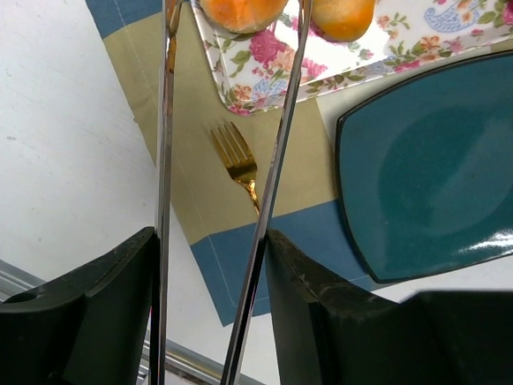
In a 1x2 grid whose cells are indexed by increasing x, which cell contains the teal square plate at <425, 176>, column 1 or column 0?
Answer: Column 1
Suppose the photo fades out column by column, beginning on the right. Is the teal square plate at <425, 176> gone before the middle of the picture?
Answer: Yes
